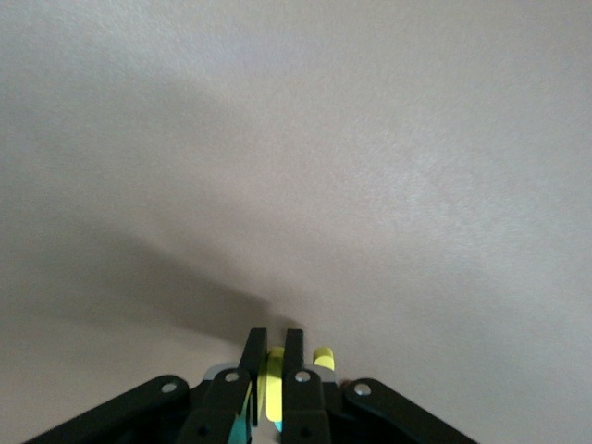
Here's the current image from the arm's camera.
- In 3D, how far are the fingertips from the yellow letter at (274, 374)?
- 15 mm.
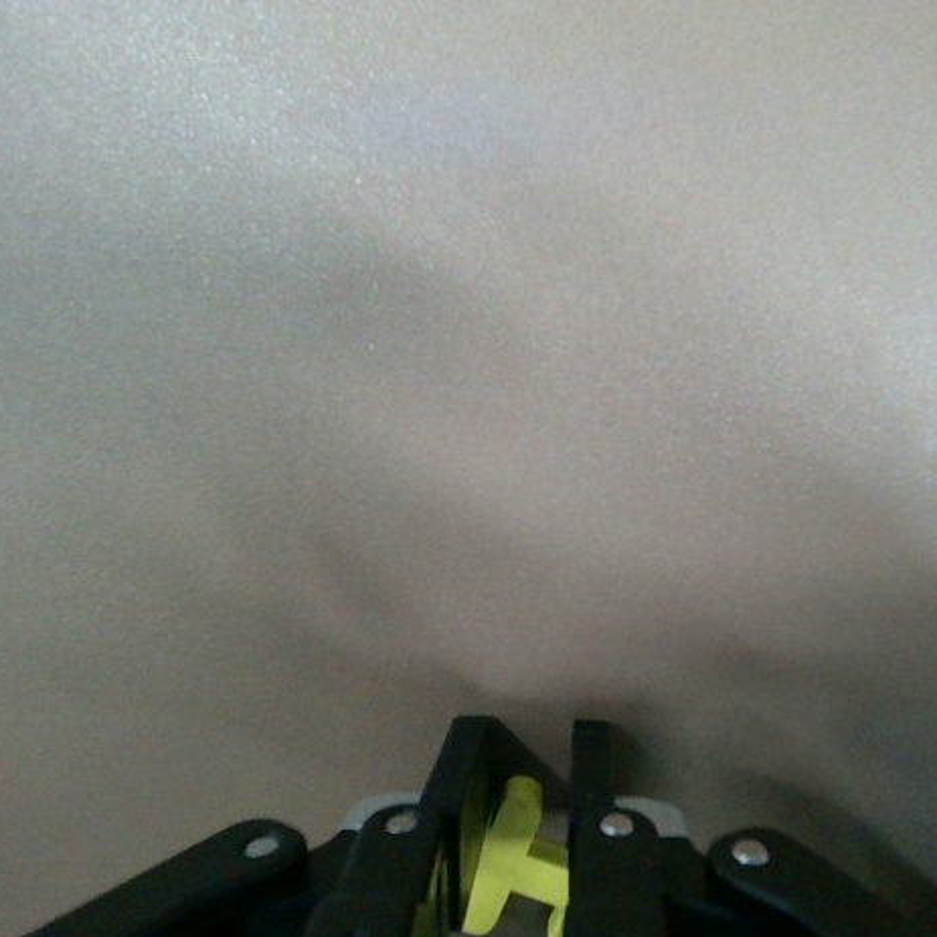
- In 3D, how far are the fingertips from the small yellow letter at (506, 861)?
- 23 mm.
